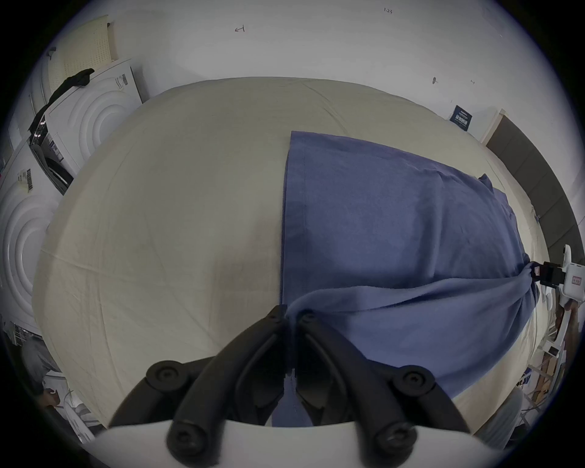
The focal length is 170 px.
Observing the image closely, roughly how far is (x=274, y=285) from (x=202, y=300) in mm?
62

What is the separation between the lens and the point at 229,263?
14.0cm

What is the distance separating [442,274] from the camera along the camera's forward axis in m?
0.138

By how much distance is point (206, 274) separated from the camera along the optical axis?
0.440ft

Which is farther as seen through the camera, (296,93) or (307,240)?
(296,93)

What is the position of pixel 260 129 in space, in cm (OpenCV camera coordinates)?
(-5.2, -17.3, 24.6)

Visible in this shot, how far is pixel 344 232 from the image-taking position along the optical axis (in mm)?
157

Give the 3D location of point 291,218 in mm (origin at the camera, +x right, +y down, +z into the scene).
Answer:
(-1, -16, 162)

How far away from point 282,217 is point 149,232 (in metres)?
0.152

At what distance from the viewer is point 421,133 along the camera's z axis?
1.025ft

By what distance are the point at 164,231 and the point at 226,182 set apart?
0.089 m

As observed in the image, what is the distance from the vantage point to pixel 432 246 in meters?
0.147

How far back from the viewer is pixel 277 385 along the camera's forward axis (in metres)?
0.073

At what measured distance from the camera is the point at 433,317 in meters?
0.116

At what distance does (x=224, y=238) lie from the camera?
15.1cm

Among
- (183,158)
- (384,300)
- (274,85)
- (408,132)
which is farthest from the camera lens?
(274,85)

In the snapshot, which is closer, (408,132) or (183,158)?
(183,158)

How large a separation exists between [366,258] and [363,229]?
29 millimetres

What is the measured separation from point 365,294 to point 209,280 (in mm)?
126

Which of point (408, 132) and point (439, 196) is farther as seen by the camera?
point (408, 132)

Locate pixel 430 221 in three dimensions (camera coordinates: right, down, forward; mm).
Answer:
(163, -16, 163)

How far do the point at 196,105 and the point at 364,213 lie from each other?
0.492m

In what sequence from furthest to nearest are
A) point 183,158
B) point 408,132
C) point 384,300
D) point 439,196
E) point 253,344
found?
1. point 408,132
2. point 183,158
3. point 439,196
4. point 384,300
5. point 253,344
